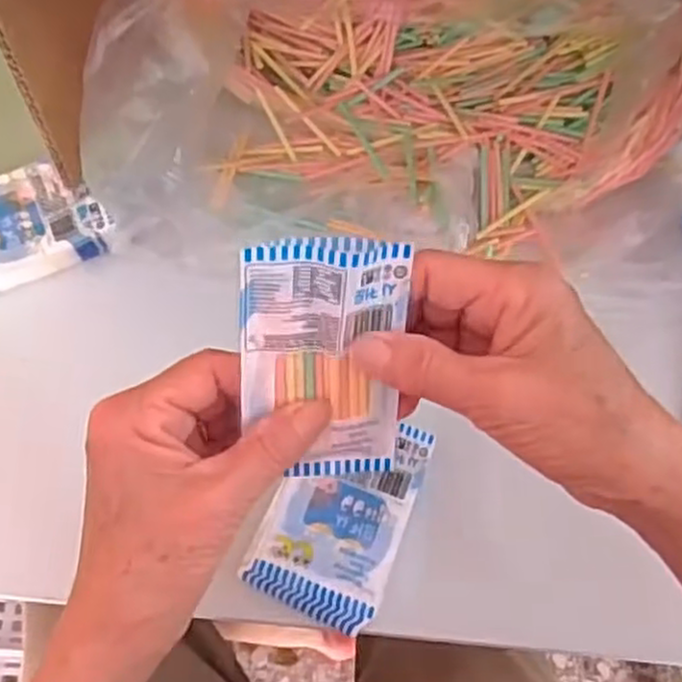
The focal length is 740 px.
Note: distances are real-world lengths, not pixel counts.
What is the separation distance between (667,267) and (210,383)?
0.34 meters

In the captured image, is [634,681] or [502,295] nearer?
[502,295]

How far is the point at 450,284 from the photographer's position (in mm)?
275

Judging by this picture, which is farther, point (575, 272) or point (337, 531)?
point (575, 272)

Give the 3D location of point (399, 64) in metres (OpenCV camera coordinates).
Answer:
(0.039, -0.184, 0.494)

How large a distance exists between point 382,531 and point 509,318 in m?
0.18

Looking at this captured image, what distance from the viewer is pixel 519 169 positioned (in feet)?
1.63

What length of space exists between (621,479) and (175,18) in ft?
0.99

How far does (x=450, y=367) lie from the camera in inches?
10.45

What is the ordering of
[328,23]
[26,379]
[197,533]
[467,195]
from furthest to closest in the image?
[26,379], [328,23], [467,195], [197,533]

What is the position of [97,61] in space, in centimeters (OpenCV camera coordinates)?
(-12.9, -14.8, 38.8)

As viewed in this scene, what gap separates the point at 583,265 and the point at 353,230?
0.14 metres

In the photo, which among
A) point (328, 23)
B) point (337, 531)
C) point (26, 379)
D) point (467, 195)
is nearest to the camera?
point (337, 531)

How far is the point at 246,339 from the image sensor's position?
273mm

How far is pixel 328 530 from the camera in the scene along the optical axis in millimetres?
400

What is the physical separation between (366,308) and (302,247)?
3.4cm

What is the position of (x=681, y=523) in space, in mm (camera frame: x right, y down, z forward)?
(115, 62, 258)

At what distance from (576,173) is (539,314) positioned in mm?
255

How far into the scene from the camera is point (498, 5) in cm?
47.5

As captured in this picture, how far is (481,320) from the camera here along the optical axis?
27.6cm

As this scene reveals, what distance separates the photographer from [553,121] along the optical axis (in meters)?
0.50

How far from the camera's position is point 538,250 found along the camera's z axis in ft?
1.58

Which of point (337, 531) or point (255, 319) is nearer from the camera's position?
point (255, 319)
